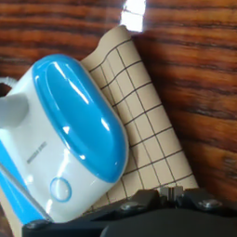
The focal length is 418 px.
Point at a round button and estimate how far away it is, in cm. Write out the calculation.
Position in the image: (61, 190)
Endpoints: (60, 177), (60, 202)
Size in the image = 202 - 177 = 25 px
True size ≈ 2.6 cm
Depth = focal length * true size / size in the image = 418 * 2.6 / 25 = 43.5 cm
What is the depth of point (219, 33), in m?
0.379
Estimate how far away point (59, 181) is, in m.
0.421
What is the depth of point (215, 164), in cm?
38.1
